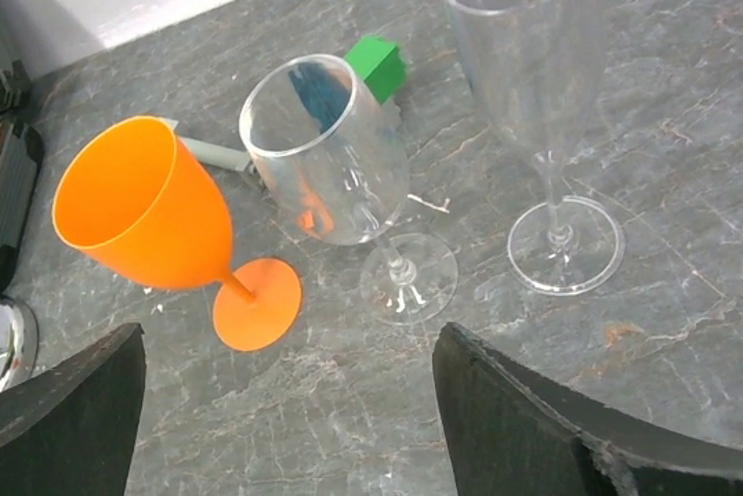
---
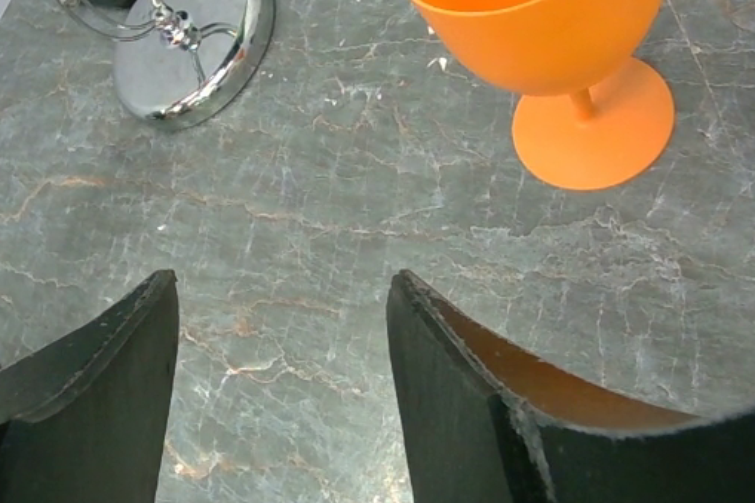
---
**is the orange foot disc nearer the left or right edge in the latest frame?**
right

